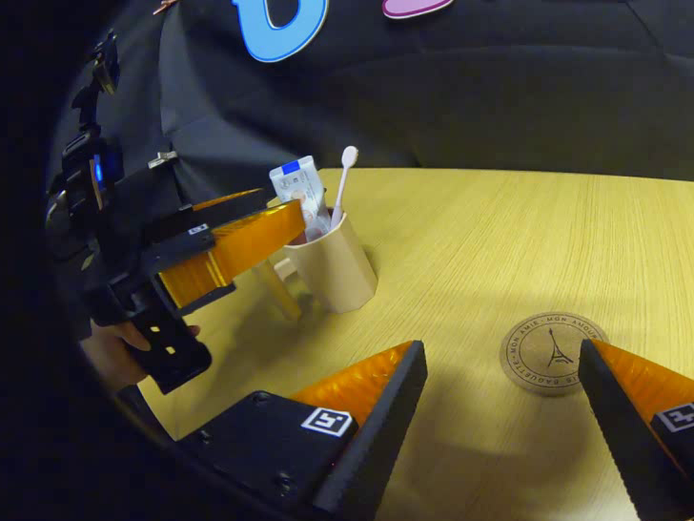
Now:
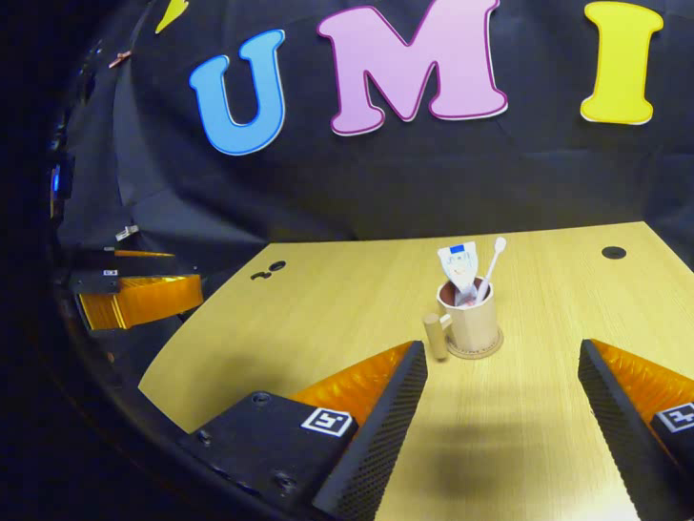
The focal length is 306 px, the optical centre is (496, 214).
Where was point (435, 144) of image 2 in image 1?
[532, 29]
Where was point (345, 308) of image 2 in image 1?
[367, 260]
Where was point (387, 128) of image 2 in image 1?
[460, 5]
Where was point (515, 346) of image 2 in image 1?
hidden
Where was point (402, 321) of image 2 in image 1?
[441, 294]
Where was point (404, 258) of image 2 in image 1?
[475, 193]
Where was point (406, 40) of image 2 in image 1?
out of view
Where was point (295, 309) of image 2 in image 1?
hidden
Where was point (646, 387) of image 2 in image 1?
on the gripper
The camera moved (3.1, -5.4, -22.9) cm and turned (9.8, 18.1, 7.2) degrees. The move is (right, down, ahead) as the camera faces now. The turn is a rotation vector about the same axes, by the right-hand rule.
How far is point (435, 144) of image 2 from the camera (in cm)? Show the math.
Same point in image 1: (532, 29)
Lens distortion: too large to triangulate
Depth ≈ 60.7 cm
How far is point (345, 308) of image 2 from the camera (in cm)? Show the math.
Same point in image 1: (367, 260)
Lens distortion: too large to triangulate
Depth ≈ 51.2 cm
